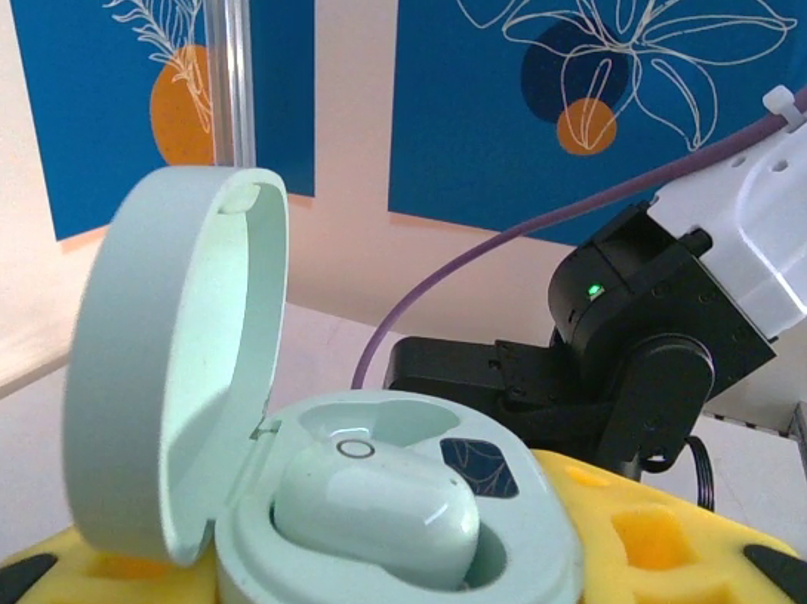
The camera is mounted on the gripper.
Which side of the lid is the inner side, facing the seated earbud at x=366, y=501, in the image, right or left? right
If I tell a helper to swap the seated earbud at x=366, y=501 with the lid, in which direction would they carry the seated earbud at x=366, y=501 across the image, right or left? left
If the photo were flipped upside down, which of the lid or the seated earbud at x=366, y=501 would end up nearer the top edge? the seated earbud
